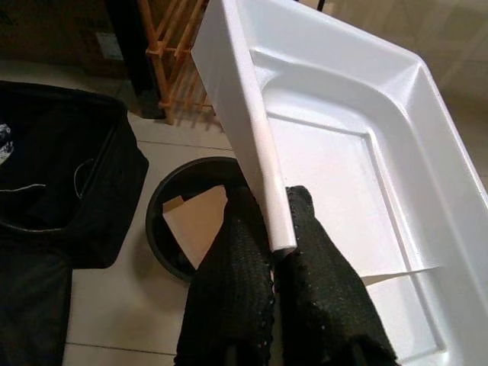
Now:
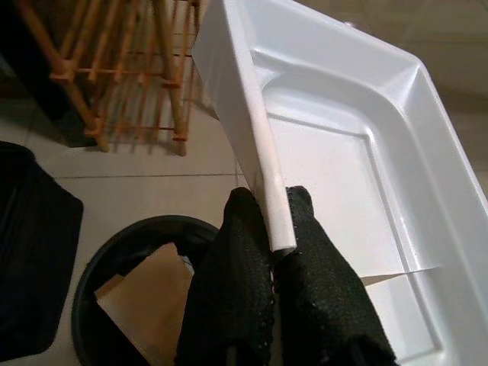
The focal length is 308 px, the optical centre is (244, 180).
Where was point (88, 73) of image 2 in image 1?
[173, 51]
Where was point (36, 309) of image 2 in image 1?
[111, 226]
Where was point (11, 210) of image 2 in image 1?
[108, 141]
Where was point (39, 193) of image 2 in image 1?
[125, 136]
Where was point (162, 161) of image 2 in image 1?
[216, 137]
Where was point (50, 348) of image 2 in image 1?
[112, 266]
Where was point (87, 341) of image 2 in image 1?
[154, 237]
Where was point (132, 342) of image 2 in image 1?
[184, 252]
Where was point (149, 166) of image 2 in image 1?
[204, 139]
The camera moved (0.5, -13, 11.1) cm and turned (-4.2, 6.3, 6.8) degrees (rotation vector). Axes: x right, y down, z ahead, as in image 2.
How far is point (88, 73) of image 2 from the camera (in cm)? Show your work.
Same point in image 1: (173, 51)
Lens distortion: small
With the camera's turn undone = (173, 51) rotated by (4.2, -6.3, -6.8) degrees = (116, 31)
Disparity in y = 31 − 73 = -42 px
Pixels from centre = 31 − 180 = -149 px
Depth = (focal length × move down − pixels from centre × move ahead) / disparity = (308 × (-13) − (-149) × 11.1) / (-42) = (-4004 − (-1653.9)) / (-42) = -2350.1 / (-42) = 56.0 cm
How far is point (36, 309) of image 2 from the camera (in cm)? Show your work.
Same point in image 1: (111, 226)
Lens distortion: small
With the camera's turn undone = (111, 226) rotated by (4.2, -6.3, -6.8) degrees = (76, 223)
Disparity in y = 223 − 309 = -86 px
Pixels from centre = 223 − 180 = 43 px
Depth = (focal length × move down − pixels from centre × move ahead) / disparity = (308 × (-13) − 43 × 11.1) / (-86) = (-4004 − 477.3) / (-86) = -4481.3 / (-86) = 52.1 cm
